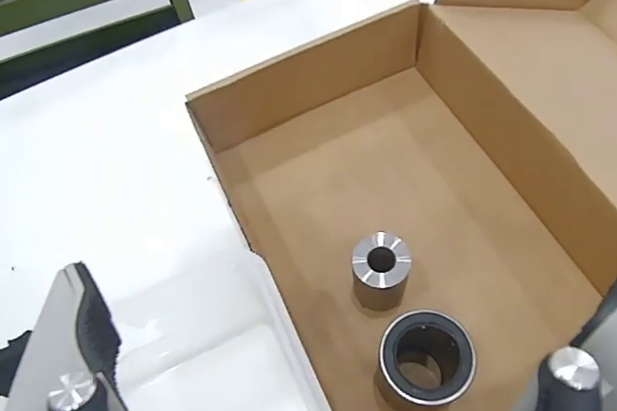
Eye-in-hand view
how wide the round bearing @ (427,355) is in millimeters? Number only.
52
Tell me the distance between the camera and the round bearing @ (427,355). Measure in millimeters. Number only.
277
